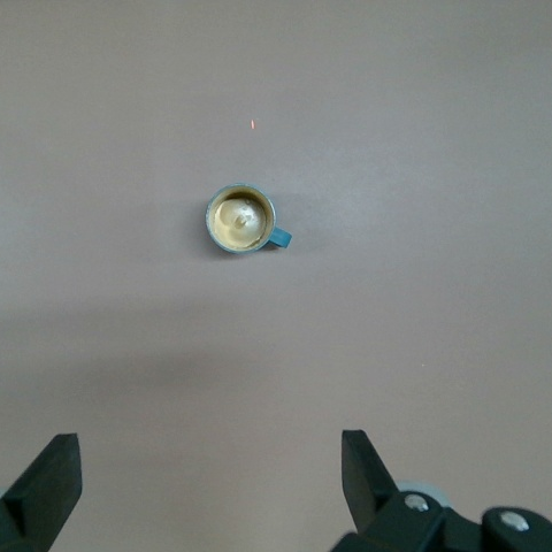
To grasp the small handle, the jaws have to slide right.
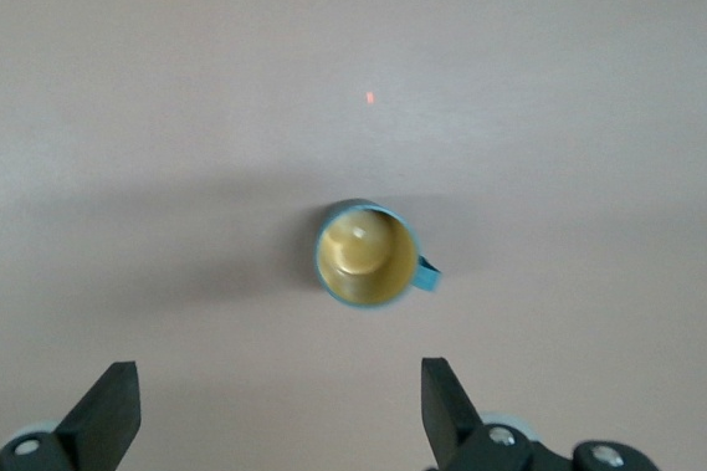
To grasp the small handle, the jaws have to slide right.
